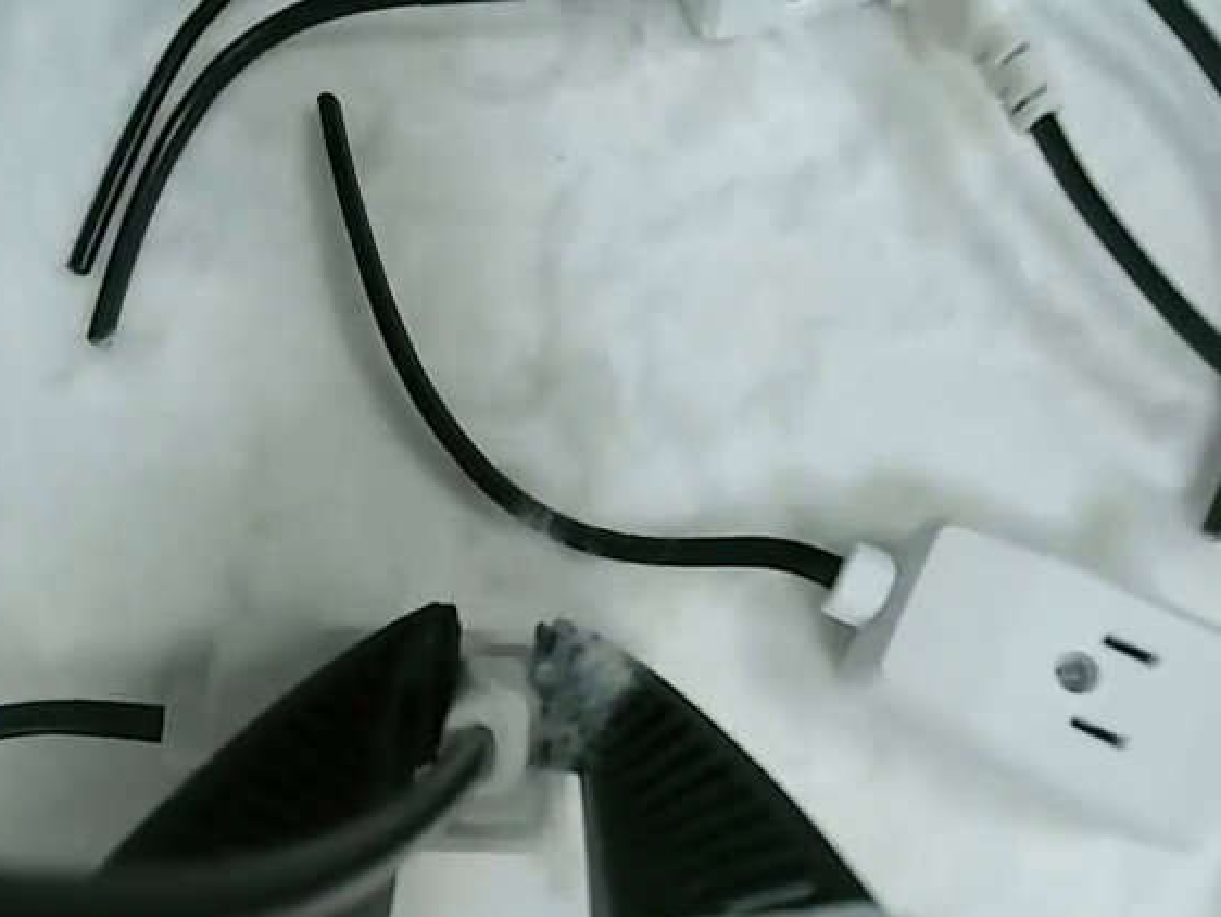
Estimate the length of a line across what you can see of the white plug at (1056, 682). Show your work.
Real span ≈ 2.9 cm
Opposite edges: (1015, 771), (1102, 584)
Span in pixels = √((1102 - 1015)² + (771 - 584)²) = 206 px
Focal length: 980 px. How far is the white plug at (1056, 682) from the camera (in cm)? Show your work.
Distance from the camera = focal length × real span / span in pixels = 980 × 2.9 / 206 = 13.8 cm
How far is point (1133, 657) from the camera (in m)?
0.13
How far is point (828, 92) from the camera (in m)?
0.17
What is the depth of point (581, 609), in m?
0.15
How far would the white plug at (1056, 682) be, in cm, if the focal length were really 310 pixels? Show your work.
Distance from the camera = focal length × real span / span in pixels = 310 × 2.9 / 206 = 4.4 cm
